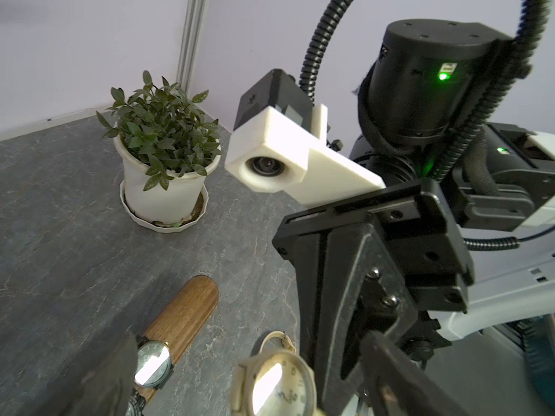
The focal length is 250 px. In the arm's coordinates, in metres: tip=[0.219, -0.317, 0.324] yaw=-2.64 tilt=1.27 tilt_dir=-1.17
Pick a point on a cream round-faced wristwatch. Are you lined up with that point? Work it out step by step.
Cream round-faced wristwatch: at (277, 391)
Where the gripper would land if it went straight down: below the image
Error right in the image ≈ 0.013 m
Error up in the image ≈ -0.012 m, ignoring height (the point only appears above the landing spot because of the viewpoint)
Image right, in the arm's axes = (cos(yaw), sin(yaw)) = (cos(-2.64), sin(-2.64)) = (-0.877, -0.481)
Image up, in the arm's axes = (-sin(yaw), cos(yaw)) = (0.481, -0.877)
Move = error right · image right + error up · image up = 0.013 · (-0.877, -0.481) + (-0.012) · (0.481, -0.877) = (-0.017, 0.004) m
Goal = tip + move = (0.219, -0.317) + (-0.017, 0.004) = (0.202, -0.313) m
Distance to move = √((-0.017)² + 0.004²) = 0.017 m
Lined up (within 0.02 m)? 0.017 < 0.02, so yes
